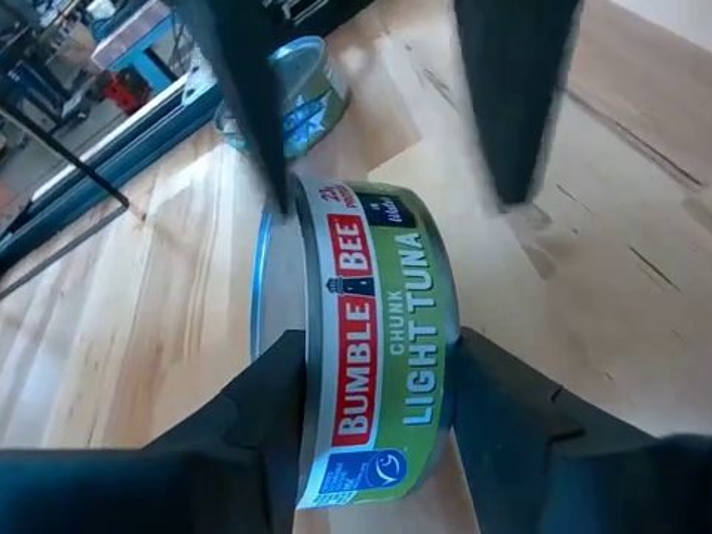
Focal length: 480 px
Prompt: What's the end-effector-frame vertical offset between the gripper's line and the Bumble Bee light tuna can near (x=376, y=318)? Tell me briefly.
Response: Go 0.6 in up.

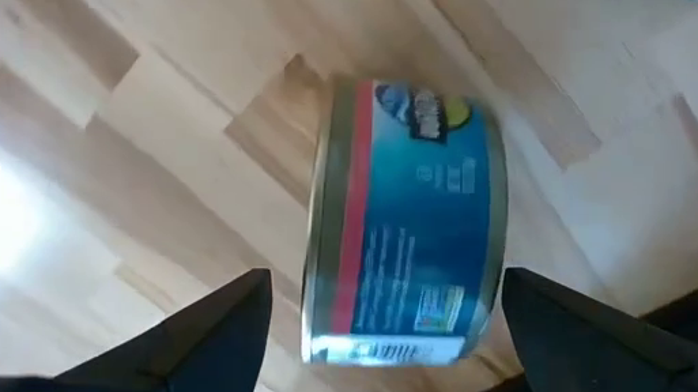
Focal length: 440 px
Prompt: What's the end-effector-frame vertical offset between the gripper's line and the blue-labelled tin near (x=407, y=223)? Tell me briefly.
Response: Go 0.8 in up.

